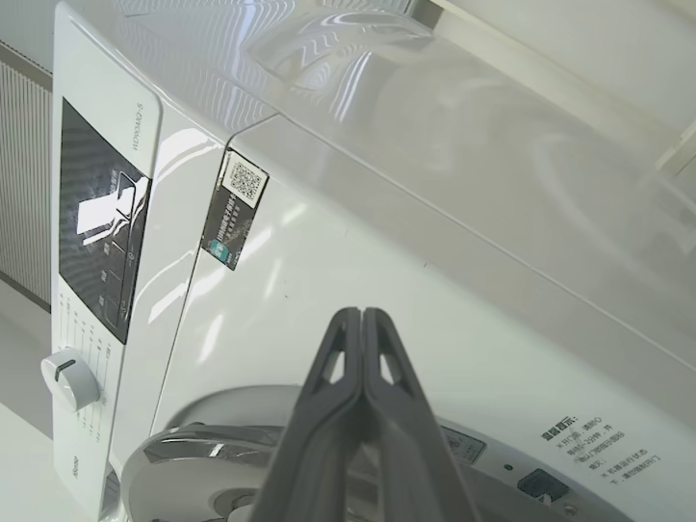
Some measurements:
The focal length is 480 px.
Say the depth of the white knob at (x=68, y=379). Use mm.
380 millimetres

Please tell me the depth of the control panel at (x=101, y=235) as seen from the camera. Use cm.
30.0 centimetres

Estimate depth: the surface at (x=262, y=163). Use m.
0.220 metres

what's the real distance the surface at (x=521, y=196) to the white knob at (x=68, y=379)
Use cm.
36.5 centimetres

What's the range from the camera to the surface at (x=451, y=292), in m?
0.212 metres

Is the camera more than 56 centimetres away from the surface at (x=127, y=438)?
nope

